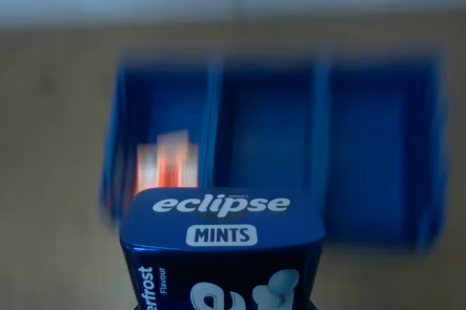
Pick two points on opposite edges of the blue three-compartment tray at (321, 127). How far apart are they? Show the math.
Actual size ~ 30.4 cm
Edges: (112, 123), (444, 156)
Apparent size = sqrt((444 - 112)**2 + (156 - 123)**2) = 334 px
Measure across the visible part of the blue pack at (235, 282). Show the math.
Actual size ~ 3.3 cm
Edges: (133, 281), (312, 283)
Apparent size = sqrt((312 - 133)**2 + (283 - 281)**2) = 179 px
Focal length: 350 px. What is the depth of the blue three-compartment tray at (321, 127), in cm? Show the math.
Distance = focal length * actual size / apparent size = 350 * 30.4 / 334 = 31.9 cm
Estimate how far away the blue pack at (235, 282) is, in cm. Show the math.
Distance = focal length * actual size / apparent size = 350 * 3.3 / 179 = 6.5 cm
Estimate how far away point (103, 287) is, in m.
0.388
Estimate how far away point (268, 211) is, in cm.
6.8
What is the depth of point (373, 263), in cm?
35.2
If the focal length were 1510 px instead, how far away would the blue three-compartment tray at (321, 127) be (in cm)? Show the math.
Distance = focal length * actual size / apparent size = 1510 * 30.4 / 334 = 137.4 cm
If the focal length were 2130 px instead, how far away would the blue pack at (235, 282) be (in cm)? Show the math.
Distance = focal length * actual size / apparent size = 2130 * 3.3 / 179 = 39.3 cm
